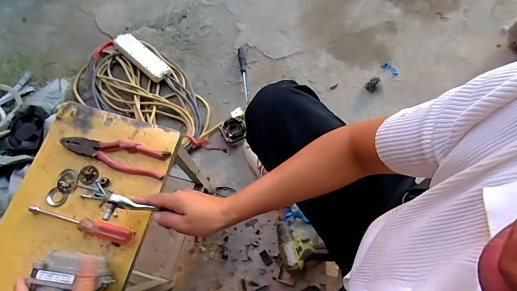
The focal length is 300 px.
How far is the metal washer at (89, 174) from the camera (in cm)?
53.3
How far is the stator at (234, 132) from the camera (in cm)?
103.2
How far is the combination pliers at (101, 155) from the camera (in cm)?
53.5
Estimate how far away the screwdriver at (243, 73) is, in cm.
110.6
